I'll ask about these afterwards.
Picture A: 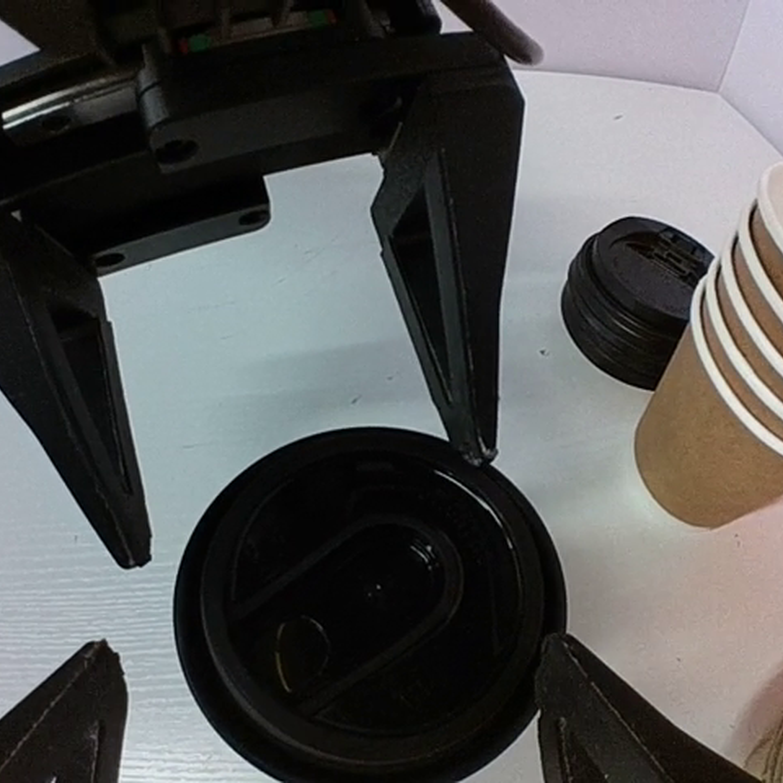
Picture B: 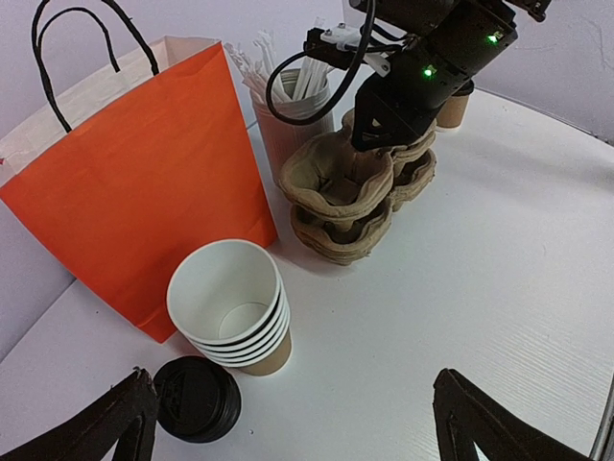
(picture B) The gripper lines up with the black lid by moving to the left.
